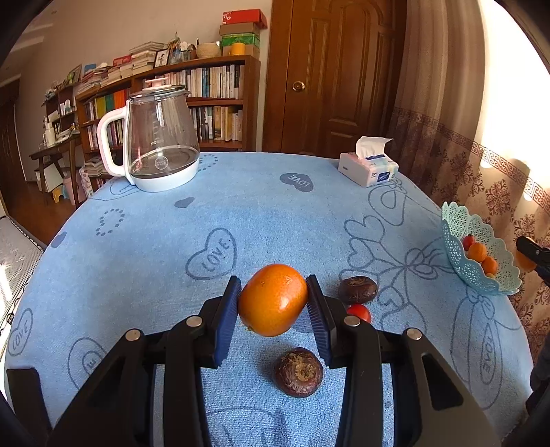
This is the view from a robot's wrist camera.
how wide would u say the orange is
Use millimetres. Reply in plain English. In reality, the orange is 32 millimeters wide.
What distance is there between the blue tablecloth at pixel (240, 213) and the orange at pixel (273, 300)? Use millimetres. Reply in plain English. The Euclidean distance from the blue tablecloth to the orange measures 222 millimeters.
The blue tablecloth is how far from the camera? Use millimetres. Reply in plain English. The z-distance from the camera to the blue tablecloth is 307 millimeters.
